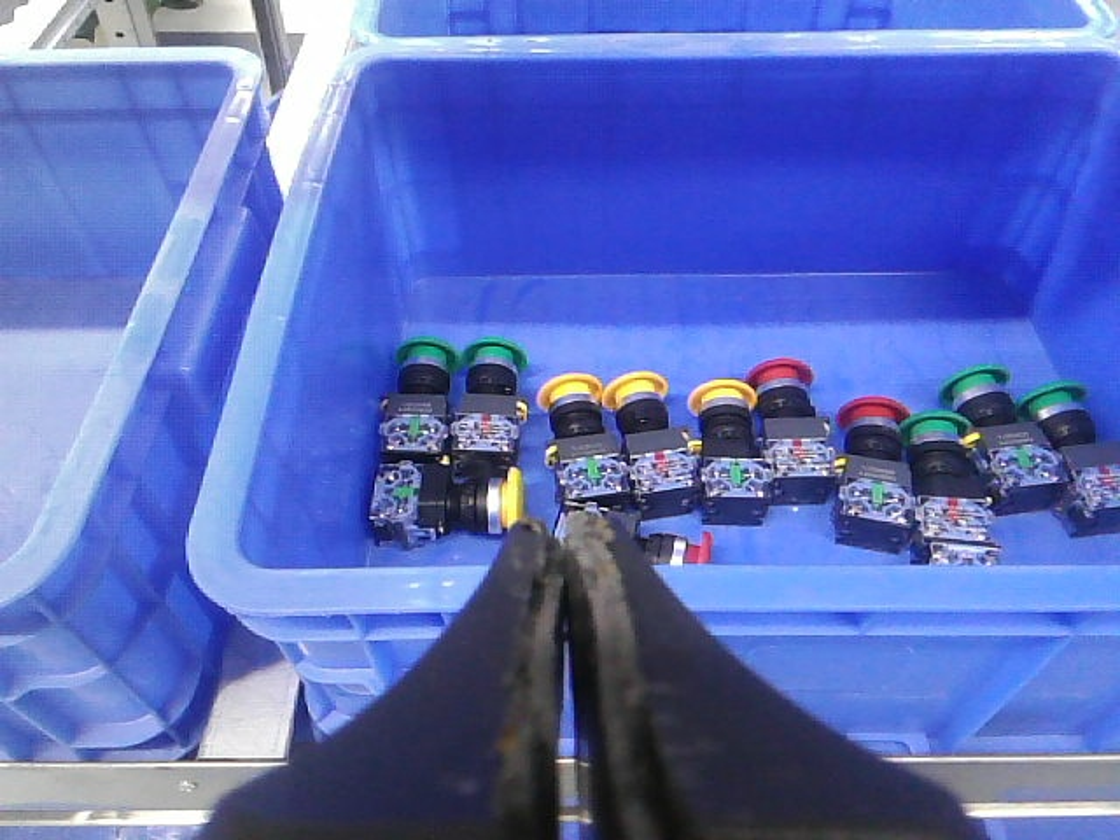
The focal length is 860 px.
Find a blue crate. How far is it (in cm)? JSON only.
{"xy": [142, 196], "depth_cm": 52.0}
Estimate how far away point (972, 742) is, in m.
0.365
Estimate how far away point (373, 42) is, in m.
0.469
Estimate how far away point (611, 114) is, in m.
0.480
